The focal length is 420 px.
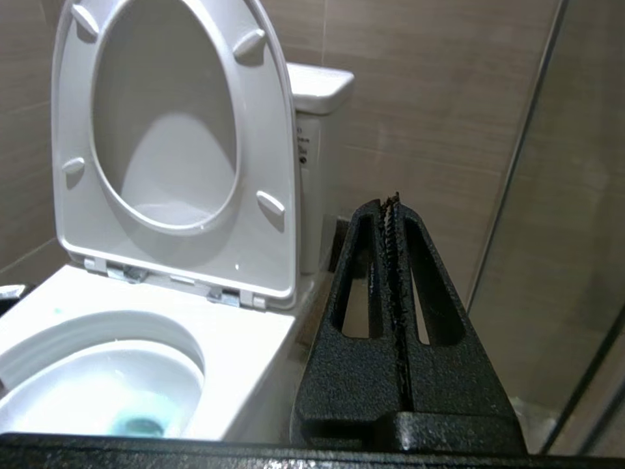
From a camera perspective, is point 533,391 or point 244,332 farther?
point 533,391

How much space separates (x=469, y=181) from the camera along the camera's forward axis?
787mm

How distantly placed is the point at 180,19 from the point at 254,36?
93mm

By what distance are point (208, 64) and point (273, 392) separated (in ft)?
1.507

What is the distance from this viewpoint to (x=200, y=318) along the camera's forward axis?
644 mm

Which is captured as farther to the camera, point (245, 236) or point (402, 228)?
point (245, 236)

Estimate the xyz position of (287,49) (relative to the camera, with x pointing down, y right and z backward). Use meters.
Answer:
(-0.340, -0.045, -0.779)

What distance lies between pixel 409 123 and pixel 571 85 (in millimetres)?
271

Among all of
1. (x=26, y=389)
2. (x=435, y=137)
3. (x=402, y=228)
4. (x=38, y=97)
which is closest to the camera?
(x=402, y=228)

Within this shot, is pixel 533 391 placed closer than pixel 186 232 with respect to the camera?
No

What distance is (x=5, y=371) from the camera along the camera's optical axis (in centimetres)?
58.6

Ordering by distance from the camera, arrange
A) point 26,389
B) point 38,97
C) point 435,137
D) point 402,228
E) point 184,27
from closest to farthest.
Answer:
point 402,228, point 184,27, point 26,389, point 435,137, point 38,97

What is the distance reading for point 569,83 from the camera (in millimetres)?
651

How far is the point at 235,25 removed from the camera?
1.686 feet

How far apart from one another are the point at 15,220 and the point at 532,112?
104.9 centimetres

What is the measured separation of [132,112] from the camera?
0.613 metres

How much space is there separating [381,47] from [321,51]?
10.9 centimetres

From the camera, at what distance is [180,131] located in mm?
612

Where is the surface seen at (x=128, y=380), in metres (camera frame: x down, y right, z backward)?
(0.231, -0.291, -0.691)

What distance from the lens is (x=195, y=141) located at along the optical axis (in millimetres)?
612

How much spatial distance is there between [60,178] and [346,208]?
512mm

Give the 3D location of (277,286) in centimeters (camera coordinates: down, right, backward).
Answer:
(7.6, -5.0, -63.1)

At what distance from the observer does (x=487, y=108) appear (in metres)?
0.716
